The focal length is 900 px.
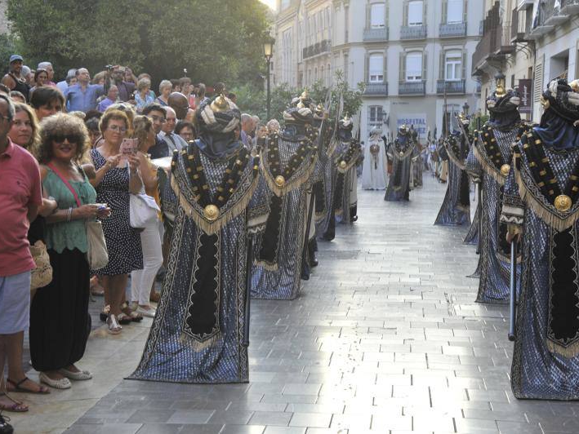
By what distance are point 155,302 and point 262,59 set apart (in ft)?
116

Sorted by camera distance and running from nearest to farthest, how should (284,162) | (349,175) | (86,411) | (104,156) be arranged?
(86,411), (104,156), (284,162), (349,175)

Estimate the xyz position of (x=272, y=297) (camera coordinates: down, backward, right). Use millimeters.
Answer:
(876, -9842, -187)

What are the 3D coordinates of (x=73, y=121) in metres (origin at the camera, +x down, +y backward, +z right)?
(-0.67, -6.31, -1.51)

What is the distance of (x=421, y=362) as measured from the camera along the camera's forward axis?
7021mm

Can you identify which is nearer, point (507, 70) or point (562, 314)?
point (562, 314)

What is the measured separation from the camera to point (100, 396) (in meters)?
6.10

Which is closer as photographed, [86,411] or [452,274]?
[86,411]

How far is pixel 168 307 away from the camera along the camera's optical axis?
6619 millimetres

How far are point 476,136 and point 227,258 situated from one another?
4.48m

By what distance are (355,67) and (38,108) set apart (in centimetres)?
5705

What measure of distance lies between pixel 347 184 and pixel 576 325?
11260 millimetres

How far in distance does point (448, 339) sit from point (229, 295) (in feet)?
7.30

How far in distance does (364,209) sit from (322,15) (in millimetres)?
49040

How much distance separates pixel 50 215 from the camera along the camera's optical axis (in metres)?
5.98

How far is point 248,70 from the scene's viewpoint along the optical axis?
51.3 meters

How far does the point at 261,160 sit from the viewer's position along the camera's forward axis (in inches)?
405

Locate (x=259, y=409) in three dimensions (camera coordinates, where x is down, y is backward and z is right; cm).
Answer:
(124, -579, -19)

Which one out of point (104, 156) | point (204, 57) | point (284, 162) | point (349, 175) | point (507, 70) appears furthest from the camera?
point (507, 70)

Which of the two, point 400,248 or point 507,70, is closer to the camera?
point 400,248

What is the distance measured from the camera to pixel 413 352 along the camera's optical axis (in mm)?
7361

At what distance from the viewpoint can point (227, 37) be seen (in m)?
32.3

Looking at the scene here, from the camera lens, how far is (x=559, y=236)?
20.5 ft
